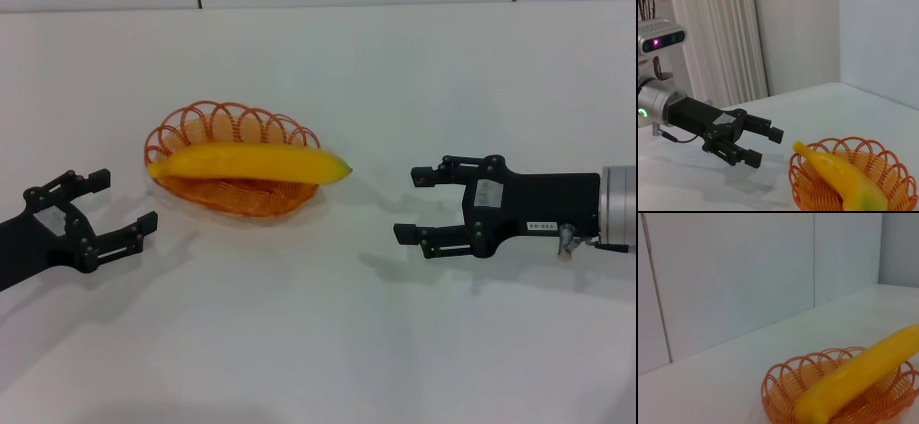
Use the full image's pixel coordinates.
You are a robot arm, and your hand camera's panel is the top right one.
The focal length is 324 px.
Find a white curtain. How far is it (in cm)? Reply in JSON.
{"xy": [718, 48], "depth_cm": 143.1}
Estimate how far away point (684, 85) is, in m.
1.532
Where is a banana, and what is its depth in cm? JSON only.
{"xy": [846, 180], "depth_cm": 34.3}
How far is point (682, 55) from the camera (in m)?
1.417
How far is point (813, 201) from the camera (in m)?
0.371
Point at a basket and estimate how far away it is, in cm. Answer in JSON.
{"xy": [900, 182], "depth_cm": 35.3}
